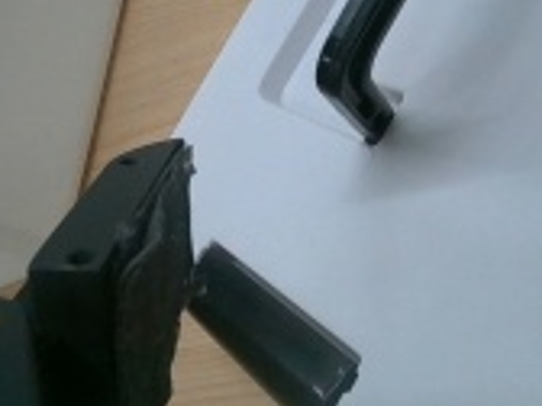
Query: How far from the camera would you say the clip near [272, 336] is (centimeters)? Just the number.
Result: 17.7
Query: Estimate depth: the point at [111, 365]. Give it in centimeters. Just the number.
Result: 7.5
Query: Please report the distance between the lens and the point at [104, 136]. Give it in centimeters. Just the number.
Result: 34.4
